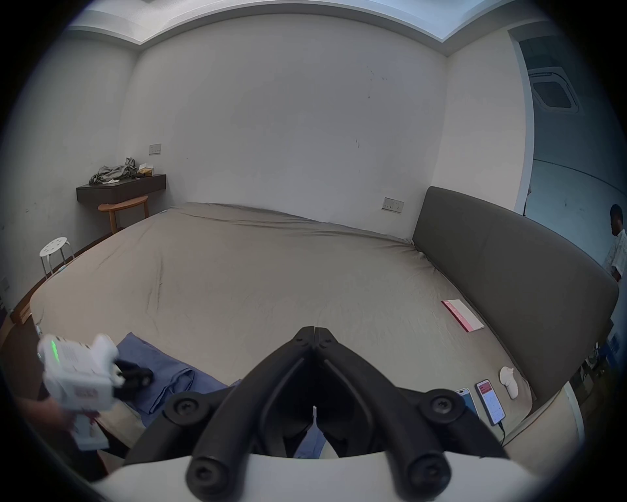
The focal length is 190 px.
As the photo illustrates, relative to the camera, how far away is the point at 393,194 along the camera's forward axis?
1340 millimetres

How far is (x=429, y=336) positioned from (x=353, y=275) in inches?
16.02

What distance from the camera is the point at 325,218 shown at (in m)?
1.435

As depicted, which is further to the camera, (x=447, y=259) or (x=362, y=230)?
(x=362, y=230)

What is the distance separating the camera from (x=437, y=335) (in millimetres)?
513

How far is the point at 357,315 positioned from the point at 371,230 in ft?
3.388

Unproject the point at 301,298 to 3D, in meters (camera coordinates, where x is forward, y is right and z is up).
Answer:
(0.596, -0.038, -0.155)

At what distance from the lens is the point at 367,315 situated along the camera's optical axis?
578 millimetres

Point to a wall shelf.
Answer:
(122, 190)

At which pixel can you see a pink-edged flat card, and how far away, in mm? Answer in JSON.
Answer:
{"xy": [462, 315], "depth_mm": 616}

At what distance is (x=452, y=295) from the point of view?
0.775 meters

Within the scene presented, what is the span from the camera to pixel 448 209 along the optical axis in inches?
39.24

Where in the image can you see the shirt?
(162, 371)

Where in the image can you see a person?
(618, 248)

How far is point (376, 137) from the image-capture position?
1159mm

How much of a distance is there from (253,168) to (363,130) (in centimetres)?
86.4

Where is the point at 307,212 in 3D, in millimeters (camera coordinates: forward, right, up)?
(1416, -44, 303)

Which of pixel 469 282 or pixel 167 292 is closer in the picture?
pixel 167 292

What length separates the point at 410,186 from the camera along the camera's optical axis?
4.272 ft

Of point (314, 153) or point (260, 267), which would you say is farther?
point (314, 153)

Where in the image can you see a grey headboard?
(509, 264)

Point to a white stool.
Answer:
[56, 246]

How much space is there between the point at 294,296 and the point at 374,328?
27.7 cm
